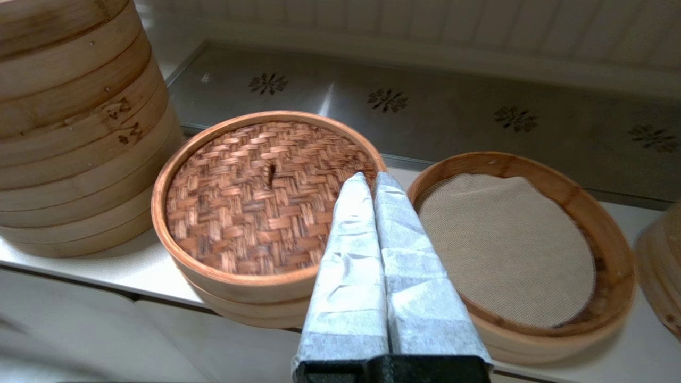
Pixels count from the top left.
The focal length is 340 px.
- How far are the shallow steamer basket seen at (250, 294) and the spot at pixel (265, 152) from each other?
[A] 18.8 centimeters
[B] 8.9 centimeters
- A
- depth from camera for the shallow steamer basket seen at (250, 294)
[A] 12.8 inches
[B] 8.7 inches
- A
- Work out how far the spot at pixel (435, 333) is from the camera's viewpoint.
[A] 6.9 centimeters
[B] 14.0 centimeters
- A
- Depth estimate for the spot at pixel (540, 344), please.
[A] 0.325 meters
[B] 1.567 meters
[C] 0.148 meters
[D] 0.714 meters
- A
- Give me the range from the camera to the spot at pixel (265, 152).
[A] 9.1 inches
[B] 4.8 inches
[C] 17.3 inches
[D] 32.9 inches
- C
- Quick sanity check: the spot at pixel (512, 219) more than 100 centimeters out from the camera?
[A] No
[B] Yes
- A
